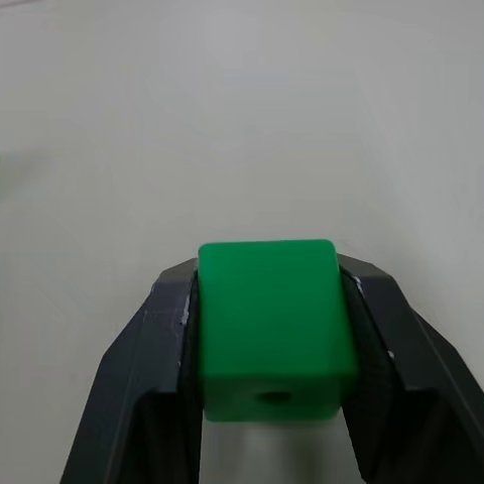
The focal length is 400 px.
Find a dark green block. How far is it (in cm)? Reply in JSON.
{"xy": [272, 322], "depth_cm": 7.2}
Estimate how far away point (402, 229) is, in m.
0.11
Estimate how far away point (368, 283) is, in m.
0.07
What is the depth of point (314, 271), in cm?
7.7
